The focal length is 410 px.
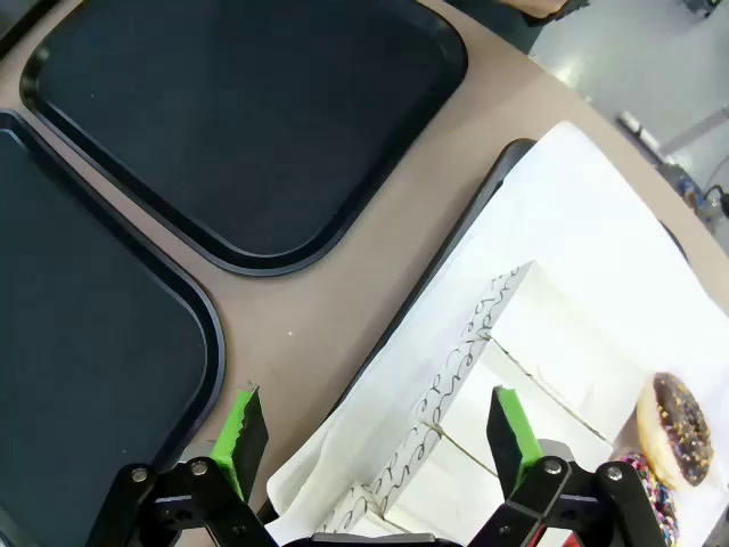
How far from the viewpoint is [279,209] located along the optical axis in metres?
0.25

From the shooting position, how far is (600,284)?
259 millimetres

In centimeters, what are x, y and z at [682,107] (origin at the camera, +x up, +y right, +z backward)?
(69.7, 127.3, -119.2)

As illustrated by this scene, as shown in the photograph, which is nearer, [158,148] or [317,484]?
[317,484]

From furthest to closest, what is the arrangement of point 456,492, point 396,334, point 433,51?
point 433,51 > point 396,334 > point 456,492

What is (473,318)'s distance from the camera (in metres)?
0.23

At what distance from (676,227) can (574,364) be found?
192mm

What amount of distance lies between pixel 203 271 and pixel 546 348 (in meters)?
0.21

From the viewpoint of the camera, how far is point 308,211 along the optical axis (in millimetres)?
255

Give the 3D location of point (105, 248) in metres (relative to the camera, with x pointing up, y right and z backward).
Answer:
(0.022, -0.173, -0.237)

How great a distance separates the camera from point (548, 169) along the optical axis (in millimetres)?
257

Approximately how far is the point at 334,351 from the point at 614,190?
0.737 feet

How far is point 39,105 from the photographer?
0.798 feet

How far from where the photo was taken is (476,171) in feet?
0.90

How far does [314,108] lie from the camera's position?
0.877 feet

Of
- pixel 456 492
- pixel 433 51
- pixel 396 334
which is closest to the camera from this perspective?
pixel 456 492

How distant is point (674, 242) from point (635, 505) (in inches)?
11.64

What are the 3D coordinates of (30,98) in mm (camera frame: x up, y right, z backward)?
(157, -287, -242)

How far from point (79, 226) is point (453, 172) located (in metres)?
0.26

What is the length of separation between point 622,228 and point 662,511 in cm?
21.2

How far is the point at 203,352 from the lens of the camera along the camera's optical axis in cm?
23.5

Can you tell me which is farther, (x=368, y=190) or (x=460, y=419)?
(x=368, y=190)

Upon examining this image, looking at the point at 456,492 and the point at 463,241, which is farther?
the point at 463,241
